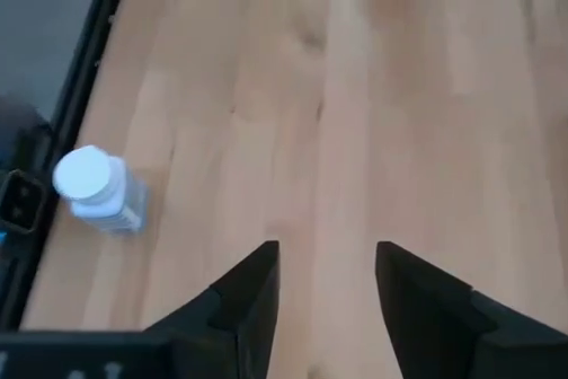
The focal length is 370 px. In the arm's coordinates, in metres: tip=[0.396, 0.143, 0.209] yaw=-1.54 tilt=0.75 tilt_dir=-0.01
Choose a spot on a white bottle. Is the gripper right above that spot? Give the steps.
White bottle: at (96, 182)
Spot straight below the gripper: (296, 323)
Gap right in the image ≈ -0.143 m
Gap up in the image ≈ 0.086 m
Image right, in the arm's axes = (cos(yaw), sin(yaw)) = (cos(-1.54), sin(-1.54)) = (0.031, -1.000)
Image up, in the arm's axes = (-sin(yaw), cos(yaw)) = (1.000, 0.031)
Move = gap right × image right + gap up × image up = -0.143 × (0.031, -1.000) + 0.086 × (1.000, 0.031) = (0.082, 0.146) m
Target = tip + move = (0.396, 0.143) + (0.082, 0.146) = (0.478, 0.289) m
Length of the move = √(0.082² + 0.146²) = 0.167 m
Lined up (within 0.02 m)? 0.167 ≥ 0.02, so no
